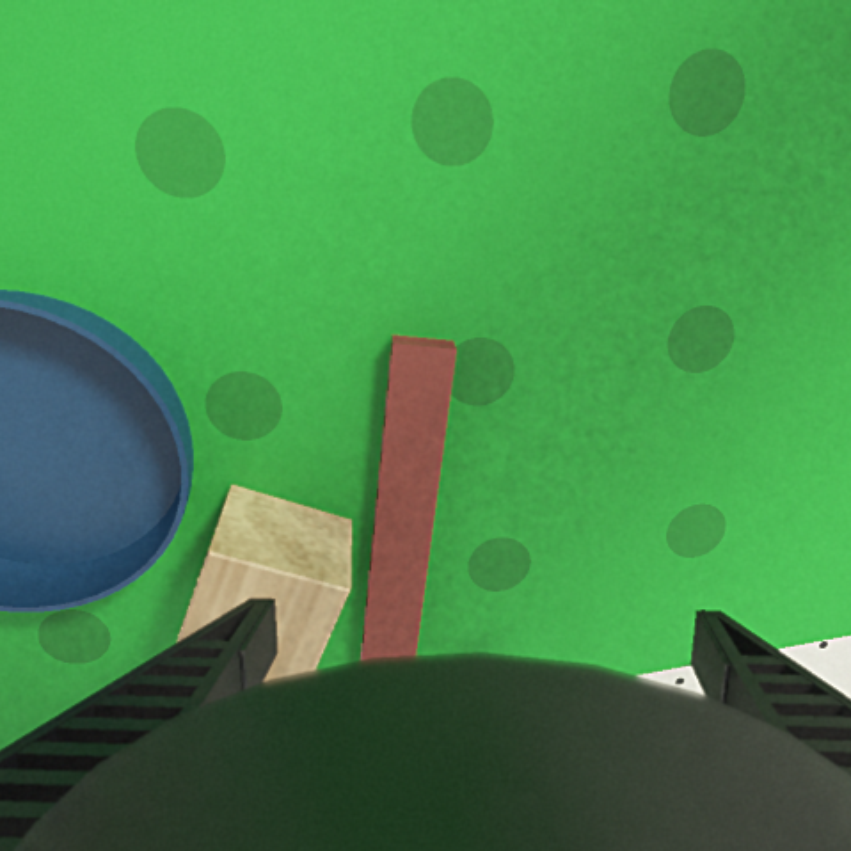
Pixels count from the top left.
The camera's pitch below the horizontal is 66°.
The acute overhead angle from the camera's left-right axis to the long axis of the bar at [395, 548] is 84°.
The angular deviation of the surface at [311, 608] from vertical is 90°.
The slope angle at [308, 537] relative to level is 90°.
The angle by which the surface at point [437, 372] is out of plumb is 90°.
